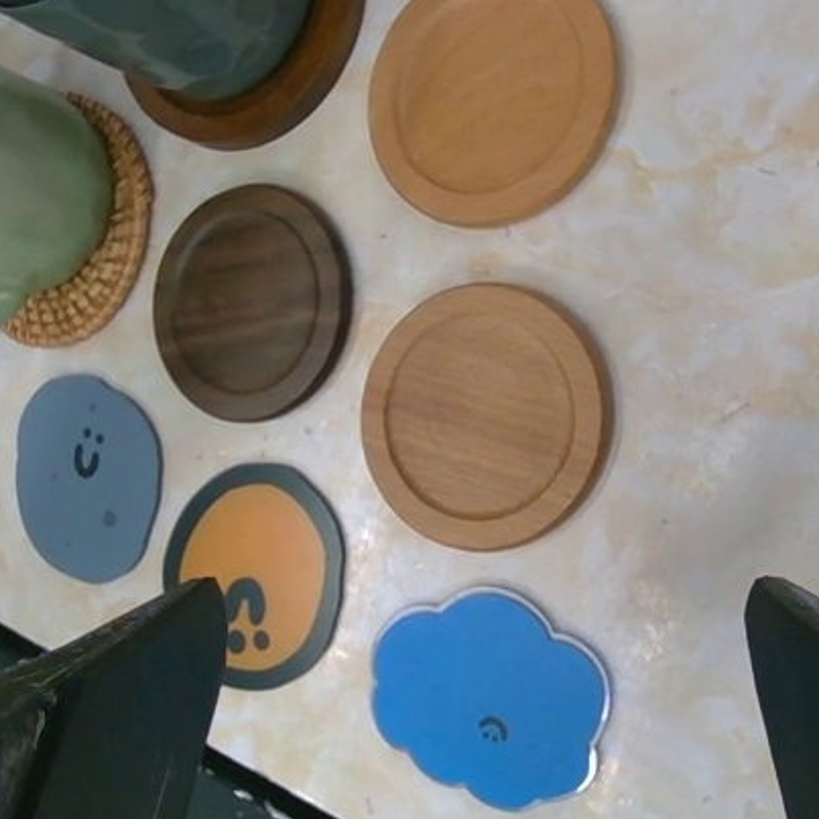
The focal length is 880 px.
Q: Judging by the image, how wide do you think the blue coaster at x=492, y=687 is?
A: The blue coaster at x=492, y=687 has a width of 8.7 centimeters.
